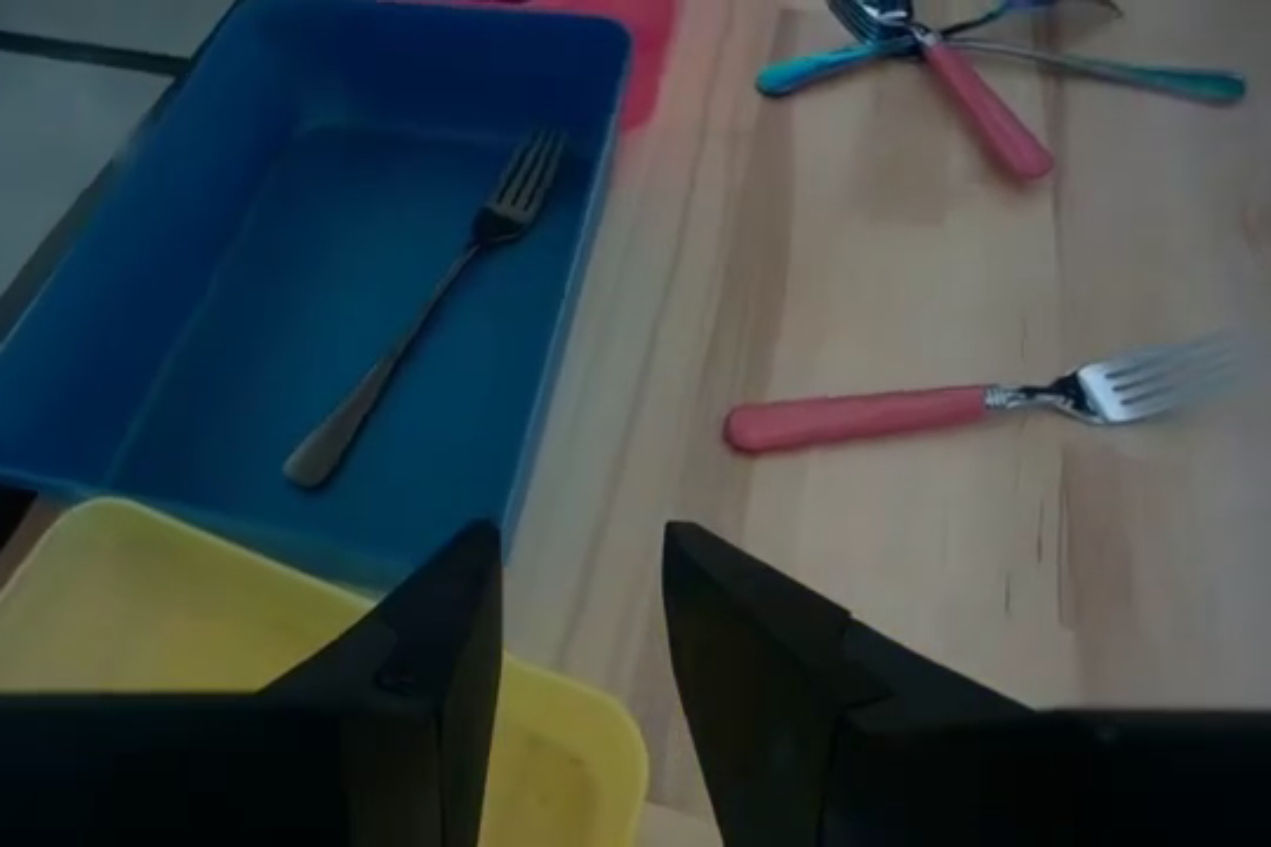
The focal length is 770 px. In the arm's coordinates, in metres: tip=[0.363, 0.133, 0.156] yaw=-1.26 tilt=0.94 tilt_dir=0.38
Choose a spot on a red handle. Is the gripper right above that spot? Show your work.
Red handle: at (1010, 142)
Spot straight below the gripper: (609, 725)
Offset right in the picture ≈ 0.200 m
Offset up in the picture ≈ 0.264 m
Picture right, in the arm's axes = (cos(yaw), sin(yaw)) = (cos(-1.26), sin(-1.26)) = (0.306, -0.952)
Picture up, in the arm's axes = (-sin(yaw), cos(yaw)) = (0.952, 0.306)
Move = offset right * picture right + offset up * picture up = 0.200 * (0.306, -0.952) + 0.264 * (0.952, 0.306) = (0.313, -0.110) m
Target = tip + move = (0.363, 0.133) + (0.313, -0.110) = (0.676, 0.023) m
Distance to move = sqrt(0.313^2 + (-0.110)^2) = 0.332 m
Lined up (within 0.02 m)? 0.332 >= 0.02, so no
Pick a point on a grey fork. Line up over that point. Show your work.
Grey fork: at (509, 212)
Spot straight below the gripper: (609, 725)
Offset right in the picture ≈ -0.034 m
Offset up in the picture ≈ 0.229 m
Picture right, in the arm's axes = (cos(yaw), sin(yaw)) = (cos(-1.26), sin(-1.26)) = (0.306, -0.952)
Picture up, in the arm's axes = (-sin(yaw), cos(yaw)) = (0.952, 0.306)
Move = offset right * picture right + offset up * picture up = -0.034 * (0.306, -0.952) + 0.229 * (0.952, 0.306) = (0.208, 0.102) m
Target = tip + move = (0.363, 0.133) + (0.208, 0.102) = (0.571, 0.235) m
Distance to move = sqrt(0.208^2 + 0.102^2) = 0.232 m
Lined up to begin with (within 0.02 m)? 0.232 >= 0.02, so no
